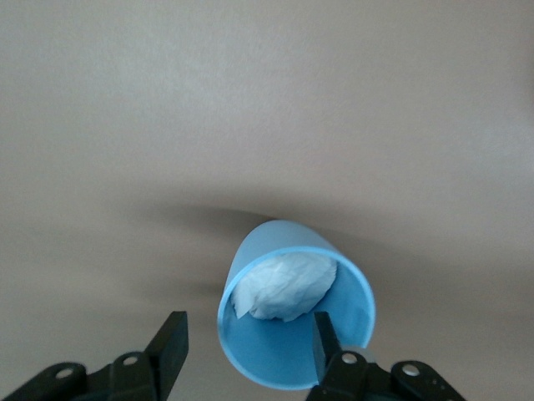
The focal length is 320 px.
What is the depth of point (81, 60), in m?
0.22
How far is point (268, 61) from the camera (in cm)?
22.9
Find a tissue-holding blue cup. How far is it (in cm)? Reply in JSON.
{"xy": [271, 351], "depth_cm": 18.8}
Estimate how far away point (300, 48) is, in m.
0.23
